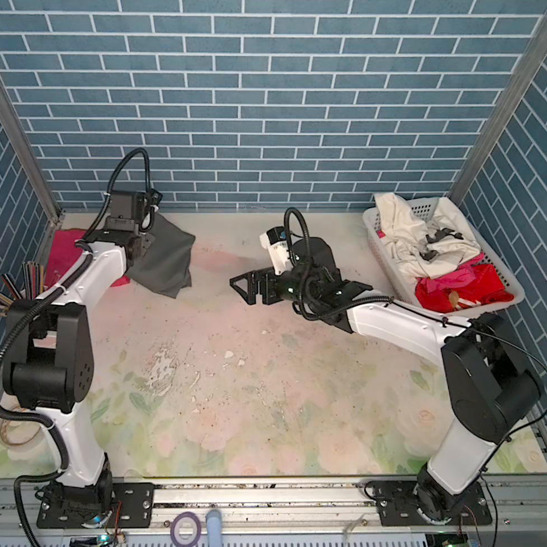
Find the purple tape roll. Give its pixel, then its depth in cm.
(184, 546), 71.4 cm
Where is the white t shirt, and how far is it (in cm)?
(435, 246), 102.0 cm
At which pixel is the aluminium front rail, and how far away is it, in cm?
(318, 529), 73.2 cm
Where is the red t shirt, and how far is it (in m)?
(488, 288), 0.956 m
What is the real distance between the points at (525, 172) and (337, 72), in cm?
48.6
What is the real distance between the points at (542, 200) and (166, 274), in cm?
87.5
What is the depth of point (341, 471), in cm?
79.4
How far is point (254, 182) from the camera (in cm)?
116.5
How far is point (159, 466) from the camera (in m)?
0.80
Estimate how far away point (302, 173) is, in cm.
116.2
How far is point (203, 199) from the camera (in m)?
1.25
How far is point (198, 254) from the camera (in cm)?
113.4
